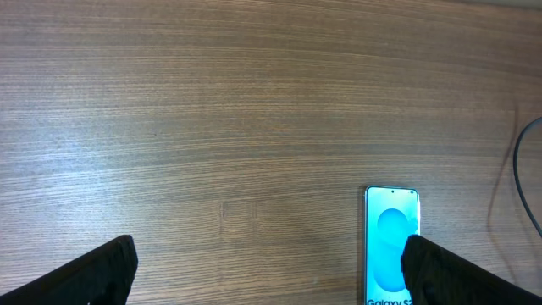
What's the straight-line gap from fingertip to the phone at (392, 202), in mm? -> about 281 millimetres
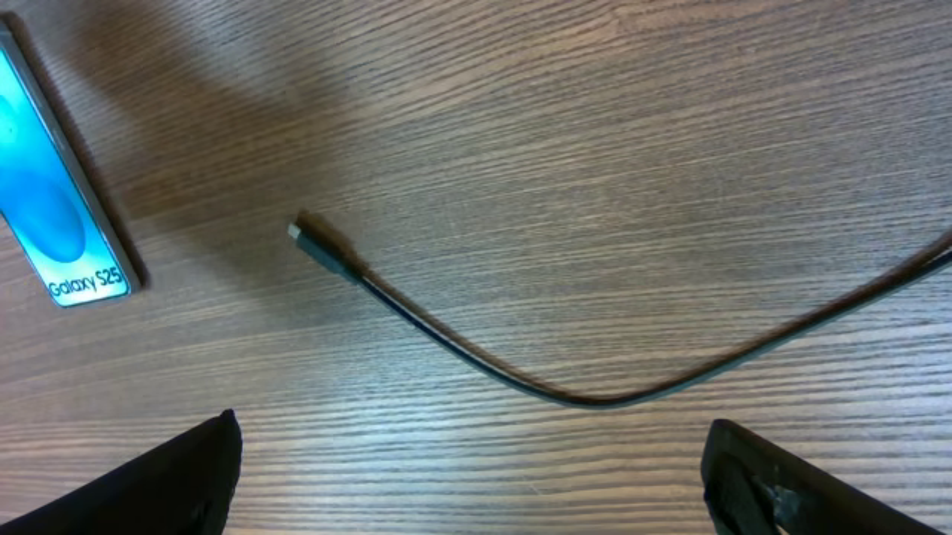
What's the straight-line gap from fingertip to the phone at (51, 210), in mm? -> about 279 millimetres
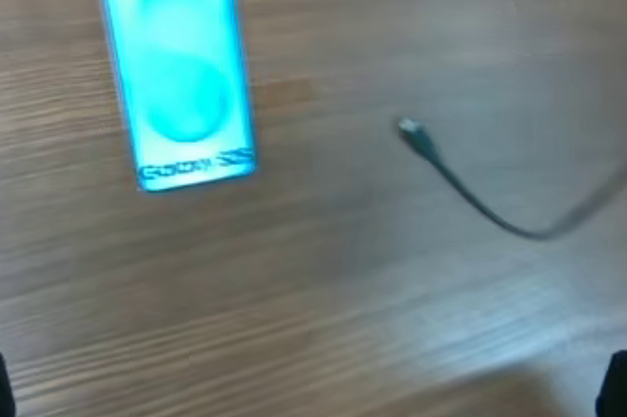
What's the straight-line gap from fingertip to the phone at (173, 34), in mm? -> about 286 millimetres
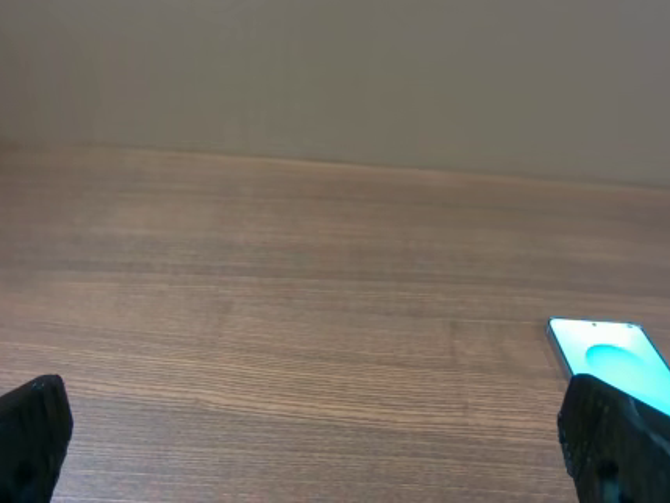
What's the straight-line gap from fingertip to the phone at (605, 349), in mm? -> about 333 millimetres
